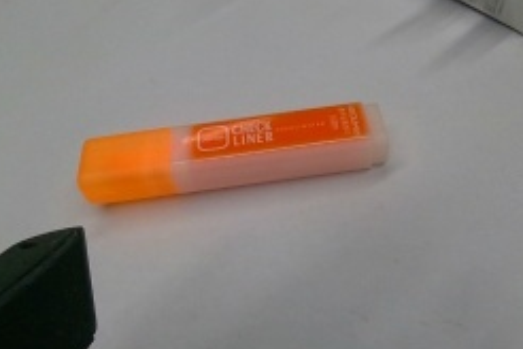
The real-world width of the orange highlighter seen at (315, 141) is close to 2.6 cm.
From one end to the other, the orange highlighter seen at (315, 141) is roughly 11.5 cm.
